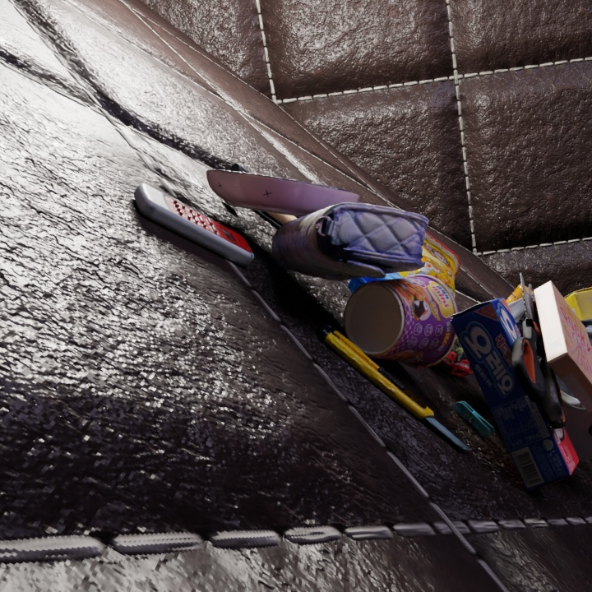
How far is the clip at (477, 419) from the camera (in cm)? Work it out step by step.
Opposite edges: (456, 402), (492, 436)
Real size across the view ~ 5.8 cm
Apparent size = sqrt((492 - 456)**2 + (436 - 402)**2) = 50 px
Focal length ~ 750 px
Depth = focal length * real size / apparent size = 750 * 5.8 / 50 = 87.0 cm
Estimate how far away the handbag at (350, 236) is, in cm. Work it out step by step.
Opposite edges: (272, 240), (424, 240)
Real size across the view ~ 17.2 cm
Apparent size = 424 - 272 = 152 px
Depth = focal length * real size / apparent size = 750 * 17.2 / 152 = 84.9 cm
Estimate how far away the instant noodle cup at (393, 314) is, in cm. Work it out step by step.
Opposite edges: (343, 313), (456, 312)
Real size across the view ~ 12.8 cm
Apparent size = sqrt((456 - 343)**2 + (313 - 312)**2) = 113 px
Depth = focal length * real size / apparent size = 750 * 12.8 / 113 = 85.0 cm
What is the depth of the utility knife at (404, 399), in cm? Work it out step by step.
Opposite edges: (324, 330), (467, 452)
Real size across the view ~ 19.5 cm
Apparent size = sqrt((467 - 324)**2 + (452 - 330)**2) = 188 px
Depth = focal length * real size / apparent size = 750 * 19.5 / 188 = 77.8 cm
